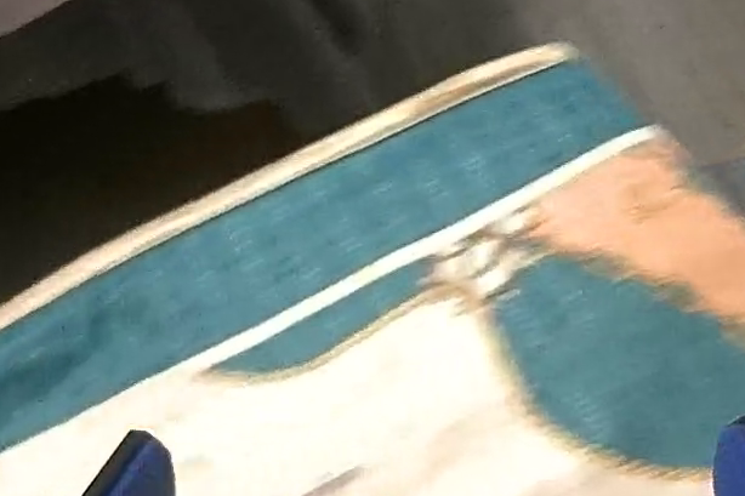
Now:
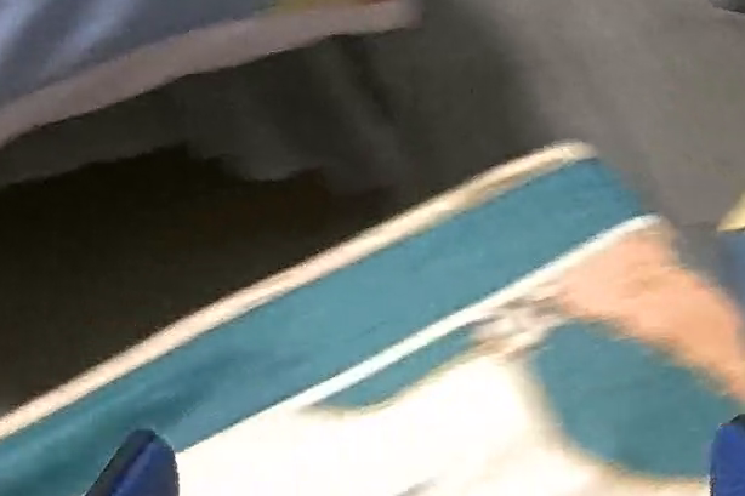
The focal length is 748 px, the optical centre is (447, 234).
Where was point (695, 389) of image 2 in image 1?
[714, 348]
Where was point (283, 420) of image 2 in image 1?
[178, 387]
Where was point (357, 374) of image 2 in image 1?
[273, 327]
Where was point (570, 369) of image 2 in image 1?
[551, 320]
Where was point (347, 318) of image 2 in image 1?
[266, 256]
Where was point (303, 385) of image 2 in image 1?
[206, 342]
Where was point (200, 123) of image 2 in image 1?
[131, 47]
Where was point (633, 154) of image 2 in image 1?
[635, 90]
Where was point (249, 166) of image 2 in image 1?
[188, 97]
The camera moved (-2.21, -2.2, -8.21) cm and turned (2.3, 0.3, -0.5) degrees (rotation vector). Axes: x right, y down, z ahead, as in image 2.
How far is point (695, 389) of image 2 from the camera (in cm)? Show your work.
In image 1: (714, 348)
Lens distortion: too large to triangulate
Depth by eye ≈ 32.7 cm
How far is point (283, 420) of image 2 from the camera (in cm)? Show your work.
In image 1: (178, 387)
Lens distortion: too large to triangulate
Depth by eye ≈ 33.2 cm
